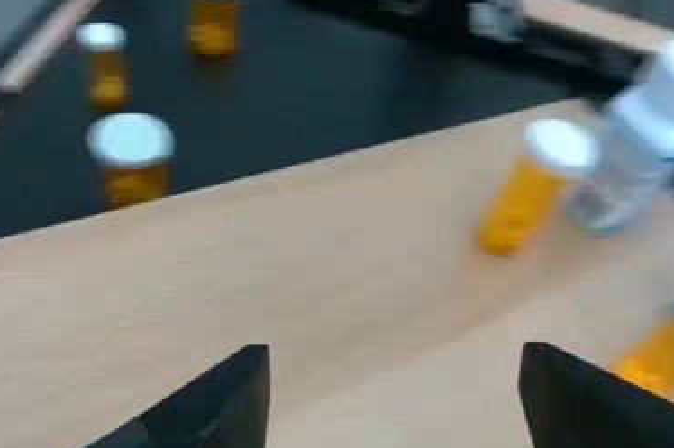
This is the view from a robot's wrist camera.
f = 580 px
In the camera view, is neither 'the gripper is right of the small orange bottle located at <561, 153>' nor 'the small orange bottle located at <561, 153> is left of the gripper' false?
no
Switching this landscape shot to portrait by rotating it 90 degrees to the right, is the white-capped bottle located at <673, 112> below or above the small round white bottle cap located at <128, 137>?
below
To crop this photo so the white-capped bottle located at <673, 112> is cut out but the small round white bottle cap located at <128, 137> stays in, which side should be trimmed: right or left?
right
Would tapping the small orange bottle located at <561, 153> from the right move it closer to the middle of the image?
yes
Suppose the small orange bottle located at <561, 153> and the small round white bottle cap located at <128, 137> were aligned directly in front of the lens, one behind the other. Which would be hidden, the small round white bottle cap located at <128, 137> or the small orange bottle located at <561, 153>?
the small round white bottle cap
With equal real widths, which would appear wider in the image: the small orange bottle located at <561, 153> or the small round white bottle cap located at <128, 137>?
the small orange bottle
